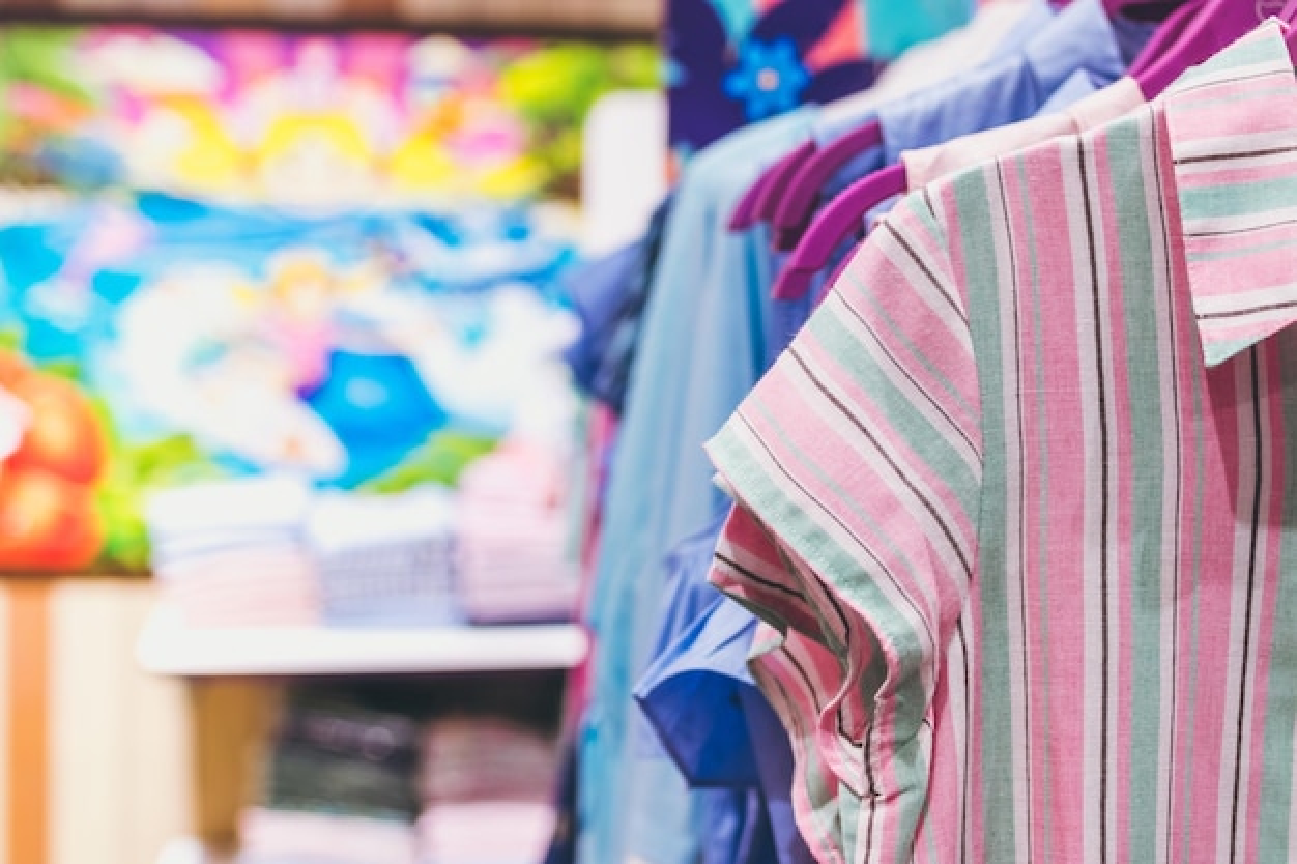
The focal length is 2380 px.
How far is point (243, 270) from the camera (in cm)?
432.1
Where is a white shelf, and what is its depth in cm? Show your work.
Position in the image: (355, 647)
Edge pixels: (135, 651), (587, 647)
Size in the image = sqrt((587 - 135)**2 + (651 - 647)**2) = 452 px
Real size ~ 72.0 cm
Distance from the camera = focal length * real size / size in the image = 2380 * 72.0 / 452 = 379.1 cm
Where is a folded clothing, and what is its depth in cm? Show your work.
Position in the image: (386, 558)
Edge pixels: (307, 527), (452, 583)
Size in the image = sqrt((452 - 307)**2 + (583 - 527)**2) = 155 px
Real size ~ 25.2 cm
Distance from the camera = focal length * real size / size in the image = 2380 * 25.2 / 155 = 386.9 cm
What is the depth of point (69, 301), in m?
4.26
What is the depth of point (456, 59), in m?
4.42
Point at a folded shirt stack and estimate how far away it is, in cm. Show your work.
Position in the image: (516, 537)
Edge pixels: (514, 442), (519, 620)
Size in the image = sqrt((519 - 514)**2 + (620 - 442)**2) = 178 px
Real size ~ 29.0 cm
Distance from the camera = focal length * real size / size in the image = 2380 * 29.0 / 178 = 387.8 cm
